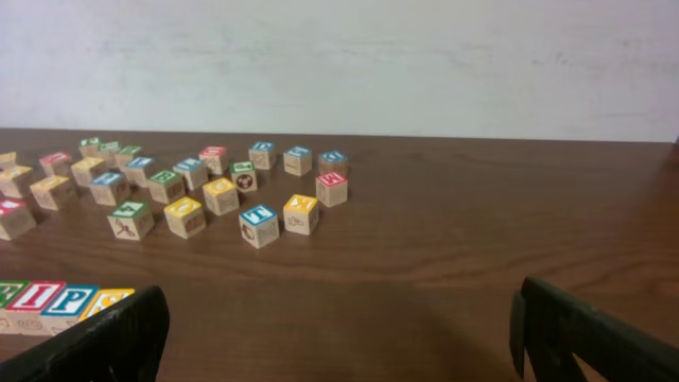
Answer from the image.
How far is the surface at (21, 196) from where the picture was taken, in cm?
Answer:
44.0
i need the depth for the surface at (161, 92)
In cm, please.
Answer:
60.1
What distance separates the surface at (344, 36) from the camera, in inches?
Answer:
21.3
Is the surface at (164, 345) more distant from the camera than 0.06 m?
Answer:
Yes.
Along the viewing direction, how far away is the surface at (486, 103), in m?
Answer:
0.589
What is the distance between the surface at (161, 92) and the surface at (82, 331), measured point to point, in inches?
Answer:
24.5
